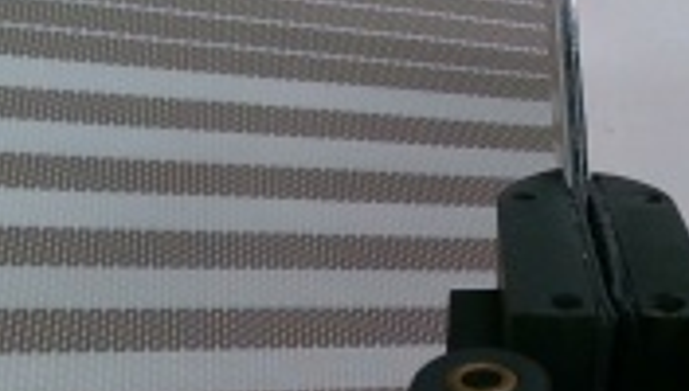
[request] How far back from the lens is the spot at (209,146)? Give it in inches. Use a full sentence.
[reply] The camera sees the spot at (209,146) at a depth of 9.9in.
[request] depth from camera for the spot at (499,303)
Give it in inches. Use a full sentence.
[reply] The z-distance from the camera to the spot at (499,303) is 3.5in.
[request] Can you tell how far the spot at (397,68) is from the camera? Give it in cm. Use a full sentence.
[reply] In this image, the depth of the spot at (397,68) is roughly 28.4cm.
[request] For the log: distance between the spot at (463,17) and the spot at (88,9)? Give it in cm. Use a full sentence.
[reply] Measured in 3D, the distance from the spot at (463,17) to the spot at (88,9) is 12.3cm.
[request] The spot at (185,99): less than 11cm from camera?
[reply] no
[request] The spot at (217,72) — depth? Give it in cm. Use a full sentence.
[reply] The camera sees the spot at (217,72) at a depth of 26.8cm.
